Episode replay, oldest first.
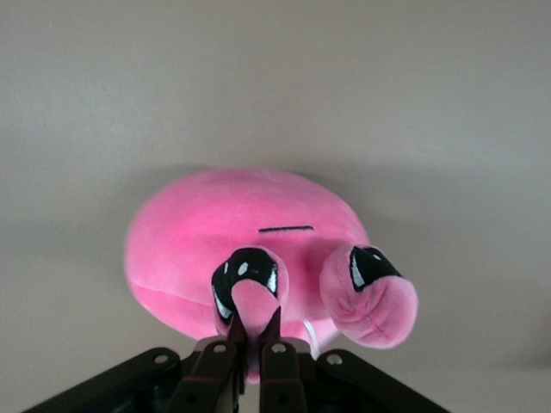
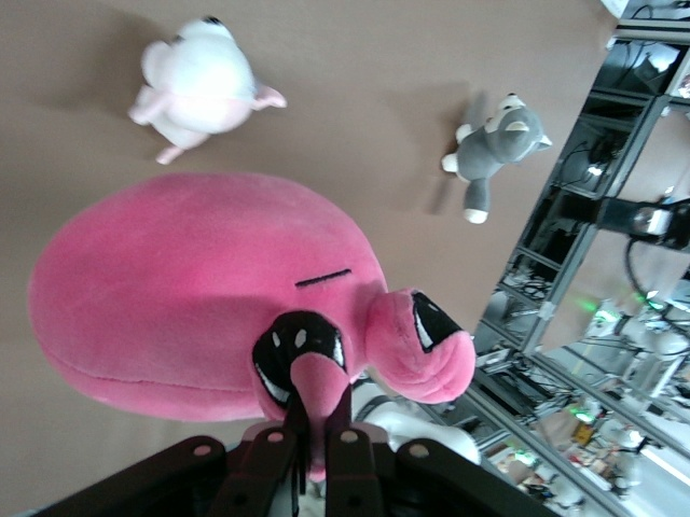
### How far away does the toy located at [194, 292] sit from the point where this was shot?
18.2 centimetres

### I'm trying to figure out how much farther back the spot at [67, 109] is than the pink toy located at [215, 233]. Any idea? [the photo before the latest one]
9.0 centimetres

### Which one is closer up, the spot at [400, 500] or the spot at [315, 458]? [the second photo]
the spot at [400, 500]

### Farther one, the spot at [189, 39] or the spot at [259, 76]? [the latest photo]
the spot at [259, 76]

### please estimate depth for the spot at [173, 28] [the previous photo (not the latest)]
30.6 centimetres

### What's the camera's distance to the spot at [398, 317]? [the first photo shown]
16.2 centimetres

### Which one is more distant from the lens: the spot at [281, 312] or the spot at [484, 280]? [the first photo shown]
the spot at [484, 280]

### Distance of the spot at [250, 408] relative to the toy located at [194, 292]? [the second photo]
5.6 centimetres

